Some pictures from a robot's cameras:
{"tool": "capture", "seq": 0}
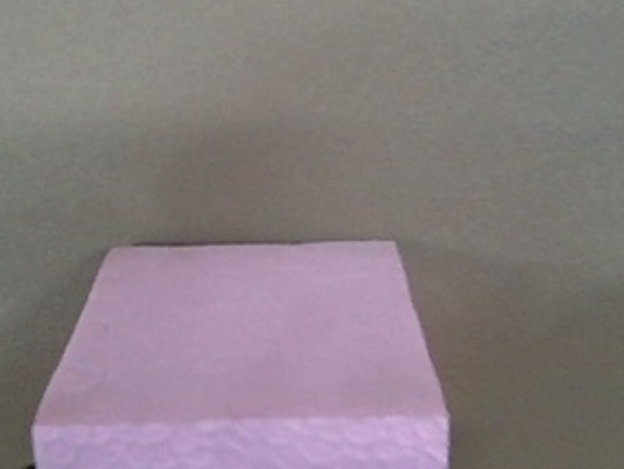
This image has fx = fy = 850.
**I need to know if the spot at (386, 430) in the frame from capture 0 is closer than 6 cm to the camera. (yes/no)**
no

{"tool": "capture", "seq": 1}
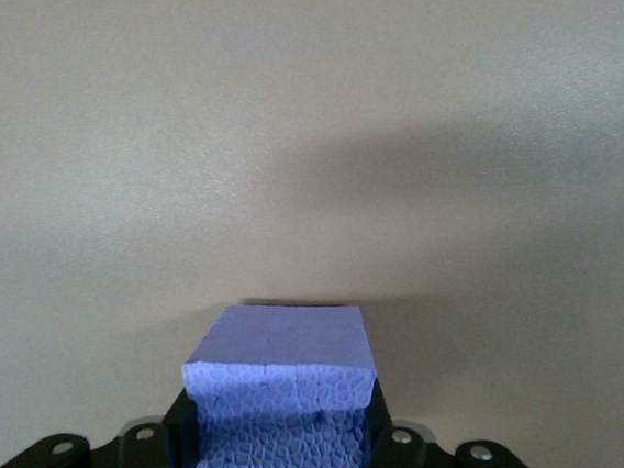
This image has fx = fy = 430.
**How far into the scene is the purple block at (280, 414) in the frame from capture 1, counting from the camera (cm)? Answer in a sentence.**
It's roughly 13.2 cm from the lens.

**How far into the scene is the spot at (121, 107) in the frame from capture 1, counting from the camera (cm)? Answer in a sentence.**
Its depth is about 18.8 cm.

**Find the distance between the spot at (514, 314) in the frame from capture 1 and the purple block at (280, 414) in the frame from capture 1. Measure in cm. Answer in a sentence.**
My estimate is 12.2 cm.

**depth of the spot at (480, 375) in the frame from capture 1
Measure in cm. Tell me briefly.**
Close to 19.9 cm.

